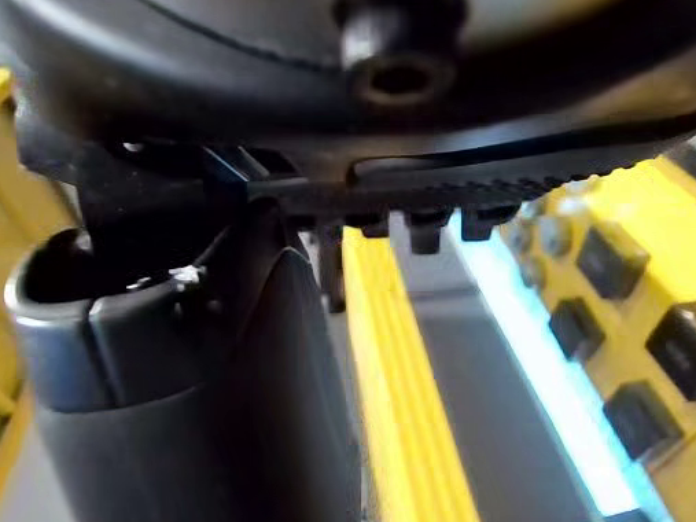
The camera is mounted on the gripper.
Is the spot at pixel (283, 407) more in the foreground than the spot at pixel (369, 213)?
Yes
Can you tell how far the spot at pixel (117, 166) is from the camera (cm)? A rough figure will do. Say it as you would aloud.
Six centimetres
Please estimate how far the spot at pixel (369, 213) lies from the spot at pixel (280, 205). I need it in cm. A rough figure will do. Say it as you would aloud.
Two centimetres
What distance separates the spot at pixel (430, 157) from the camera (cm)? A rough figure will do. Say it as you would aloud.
Seven centimetres
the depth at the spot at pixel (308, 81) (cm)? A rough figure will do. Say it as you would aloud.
Five centimetres
